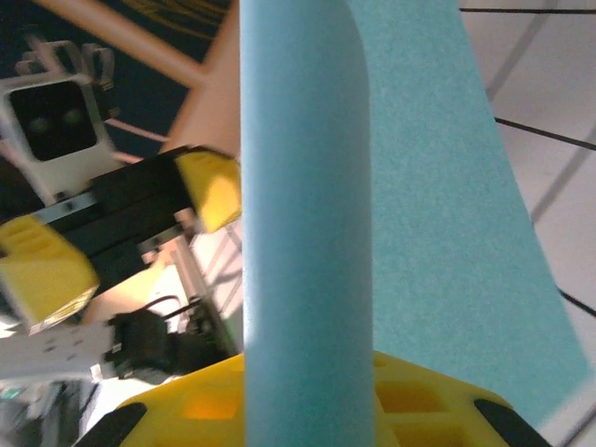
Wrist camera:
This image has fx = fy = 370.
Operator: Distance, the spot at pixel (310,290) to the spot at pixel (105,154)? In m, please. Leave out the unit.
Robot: 0.236
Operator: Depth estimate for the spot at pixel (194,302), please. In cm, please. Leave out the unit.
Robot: 64.7
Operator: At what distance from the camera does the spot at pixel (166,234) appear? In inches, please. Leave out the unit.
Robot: 10.5
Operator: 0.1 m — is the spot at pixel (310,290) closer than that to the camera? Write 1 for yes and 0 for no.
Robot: 1
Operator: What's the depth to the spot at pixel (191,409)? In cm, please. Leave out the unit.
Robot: 6.9
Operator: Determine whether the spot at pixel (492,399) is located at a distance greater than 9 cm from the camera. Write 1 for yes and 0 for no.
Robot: 0
